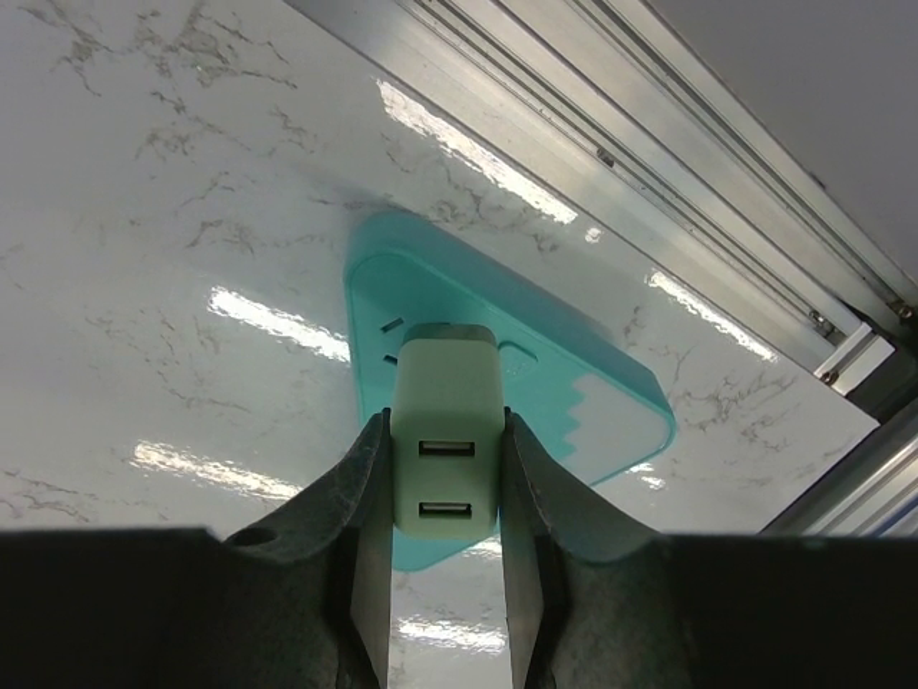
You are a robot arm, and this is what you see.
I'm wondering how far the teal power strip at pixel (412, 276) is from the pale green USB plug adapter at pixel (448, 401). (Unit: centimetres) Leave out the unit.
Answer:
5.6
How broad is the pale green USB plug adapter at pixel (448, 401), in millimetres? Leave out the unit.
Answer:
25
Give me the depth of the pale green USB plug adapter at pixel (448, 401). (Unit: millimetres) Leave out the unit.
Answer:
130
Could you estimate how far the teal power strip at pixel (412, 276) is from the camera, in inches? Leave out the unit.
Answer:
6.8
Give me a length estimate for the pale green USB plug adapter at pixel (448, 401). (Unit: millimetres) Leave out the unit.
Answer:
56
